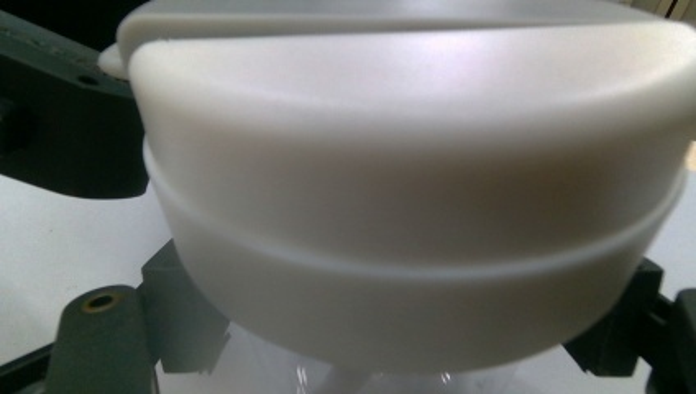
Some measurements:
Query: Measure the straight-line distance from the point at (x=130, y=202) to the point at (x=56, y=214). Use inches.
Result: around 1.5 inches
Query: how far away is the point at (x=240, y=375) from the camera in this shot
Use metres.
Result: around 0.128 metres
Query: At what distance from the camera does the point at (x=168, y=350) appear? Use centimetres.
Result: around 7.3 centimetres
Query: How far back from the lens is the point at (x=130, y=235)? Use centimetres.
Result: around 18.4 centimetres
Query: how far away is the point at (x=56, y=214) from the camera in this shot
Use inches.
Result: around 7.7 inches
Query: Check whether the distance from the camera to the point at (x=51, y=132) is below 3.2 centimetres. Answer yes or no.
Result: no
